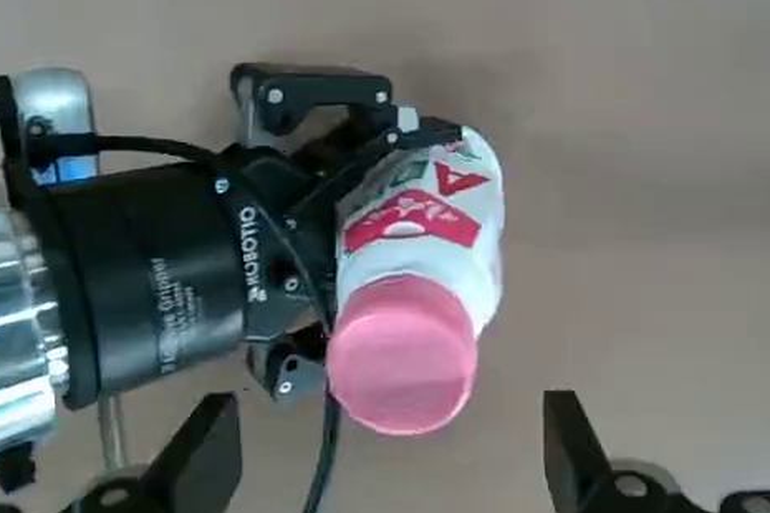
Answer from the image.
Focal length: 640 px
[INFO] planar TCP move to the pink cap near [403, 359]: 1 mm right; 6 mm up
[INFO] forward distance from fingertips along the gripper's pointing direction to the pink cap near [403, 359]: 13 mm
